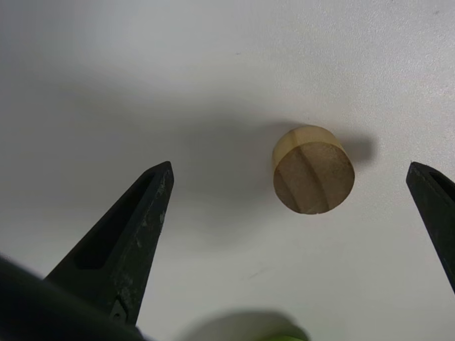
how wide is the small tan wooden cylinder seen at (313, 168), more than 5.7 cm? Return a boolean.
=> False
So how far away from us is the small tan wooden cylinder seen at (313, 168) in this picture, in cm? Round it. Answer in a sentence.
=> It's roughly 13 cm from the lens.
